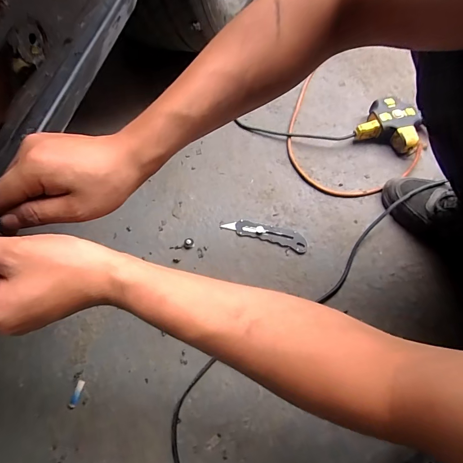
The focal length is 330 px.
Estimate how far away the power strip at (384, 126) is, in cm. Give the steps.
Opposite edges: (357, 125), (417, 144)
Physical size ≈ 13.3 cm
Size in the image = √((417 − 357)² + (144 − 125)²) = 63 px
Depth = focal length × physical size / size in the image = 330 × 13.3 / 63 = 69.7 cm
